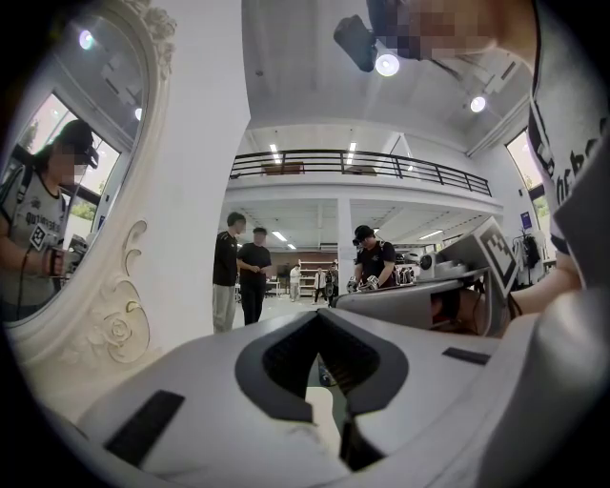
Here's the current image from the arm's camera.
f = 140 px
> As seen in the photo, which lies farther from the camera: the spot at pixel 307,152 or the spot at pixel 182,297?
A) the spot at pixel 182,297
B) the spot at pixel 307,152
B
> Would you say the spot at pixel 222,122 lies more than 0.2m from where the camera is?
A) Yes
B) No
A
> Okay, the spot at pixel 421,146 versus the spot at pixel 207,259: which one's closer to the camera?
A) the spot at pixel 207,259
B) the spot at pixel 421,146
A
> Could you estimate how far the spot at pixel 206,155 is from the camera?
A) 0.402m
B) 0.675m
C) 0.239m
A
